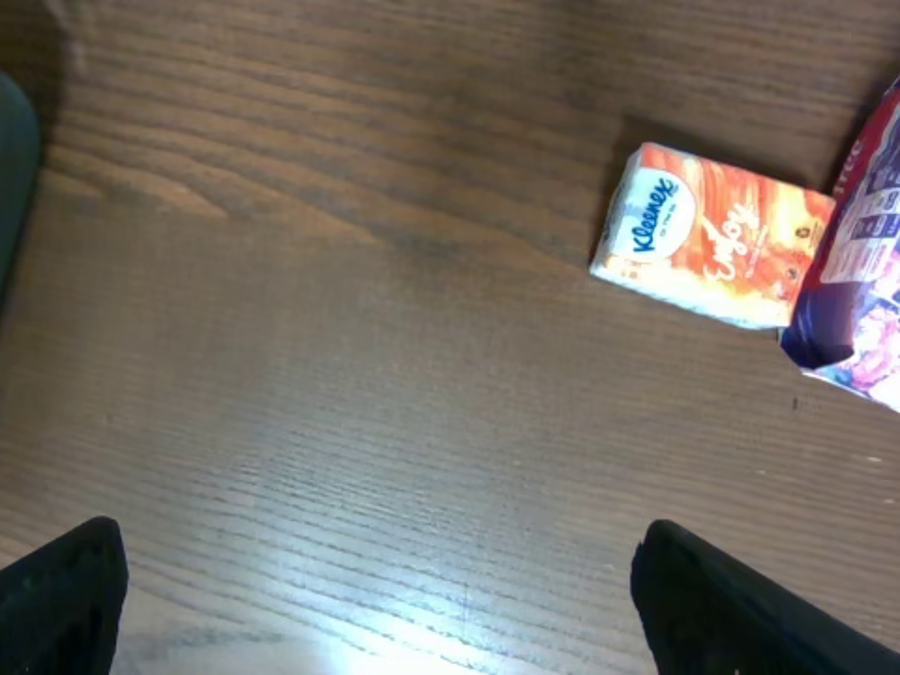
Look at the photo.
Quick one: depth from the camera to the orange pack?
Around 22.9 centimeters.

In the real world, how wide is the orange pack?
I'd estimate 7.6 centimeters.

